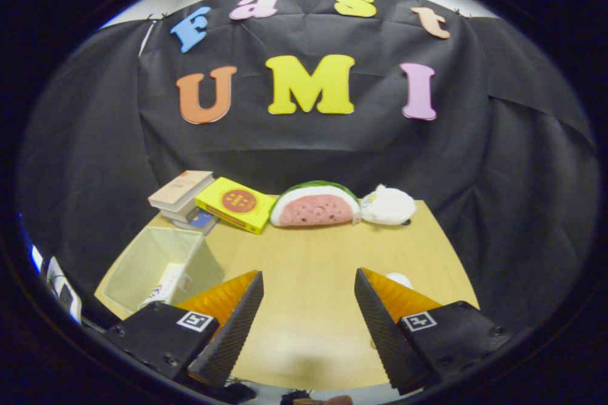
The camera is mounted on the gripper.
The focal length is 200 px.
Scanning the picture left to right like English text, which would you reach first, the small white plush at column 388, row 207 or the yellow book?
the yellow book
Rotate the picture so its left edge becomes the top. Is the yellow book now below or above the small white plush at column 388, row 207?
above
